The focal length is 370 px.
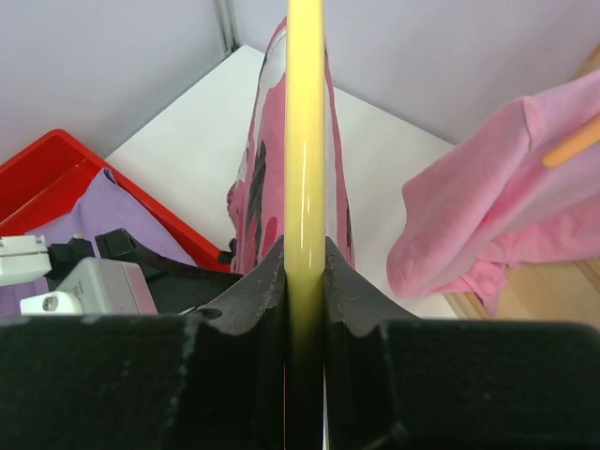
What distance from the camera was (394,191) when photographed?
648 mm

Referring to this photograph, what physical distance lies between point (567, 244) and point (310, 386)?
53.9 cm

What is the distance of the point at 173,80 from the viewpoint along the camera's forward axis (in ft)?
2.521

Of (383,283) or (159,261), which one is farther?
(383,283)

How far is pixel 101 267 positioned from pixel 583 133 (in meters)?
0.259

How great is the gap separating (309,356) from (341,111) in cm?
69.9

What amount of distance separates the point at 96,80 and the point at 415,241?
2.014 ft

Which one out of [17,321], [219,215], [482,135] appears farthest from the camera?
[219,215]

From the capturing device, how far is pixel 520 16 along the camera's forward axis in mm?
473

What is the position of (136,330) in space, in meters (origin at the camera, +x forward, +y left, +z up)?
(0.035, 0.016, -0.010)

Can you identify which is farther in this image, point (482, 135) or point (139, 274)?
point (482, 135)

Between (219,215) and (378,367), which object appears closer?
(378,367)

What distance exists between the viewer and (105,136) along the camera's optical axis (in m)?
0.710

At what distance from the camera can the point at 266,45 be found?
794 mm

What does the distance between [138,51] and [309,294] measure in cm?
72.5

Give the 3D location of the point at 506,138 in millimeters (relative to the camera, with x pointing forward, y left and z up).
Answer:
(221, -123, 54)

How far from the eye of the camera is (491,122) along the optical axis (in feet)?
0.769

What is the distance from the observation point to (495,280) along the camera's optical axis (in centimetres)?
53.3

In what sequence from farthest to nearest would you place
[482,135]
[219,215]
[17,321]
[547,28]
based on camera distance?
[219,215]
[547,28]
[482,135]
[17,321]

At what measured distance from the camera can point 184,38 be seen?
28.75 inches

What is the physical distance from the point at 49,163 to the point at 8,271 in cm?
58.1

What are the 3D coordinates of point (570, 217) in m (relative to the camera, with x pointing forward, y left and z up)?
(0.478, -0.351, 0.012)

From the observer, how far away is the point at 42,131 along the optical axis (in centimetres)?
60.8
